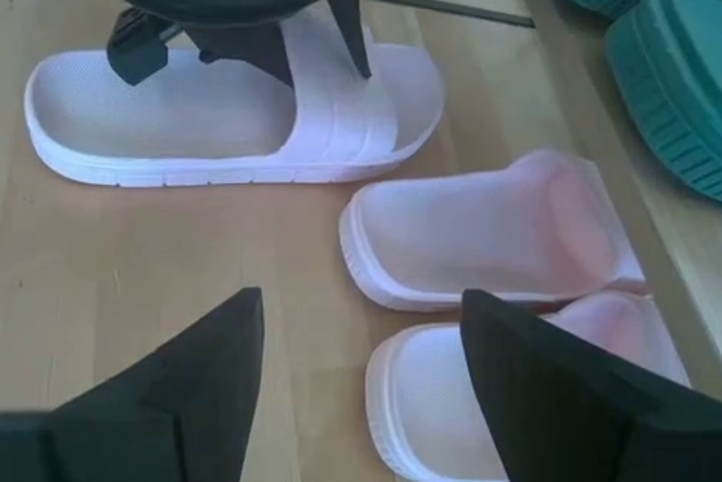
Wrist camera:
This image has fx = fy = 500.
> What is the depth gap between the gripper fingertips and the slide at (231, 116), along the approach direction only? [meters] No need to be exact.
About 0.23 m, forward only.
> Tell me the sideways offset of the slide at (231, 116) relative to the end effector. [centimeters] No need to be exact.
6 cm left or so.
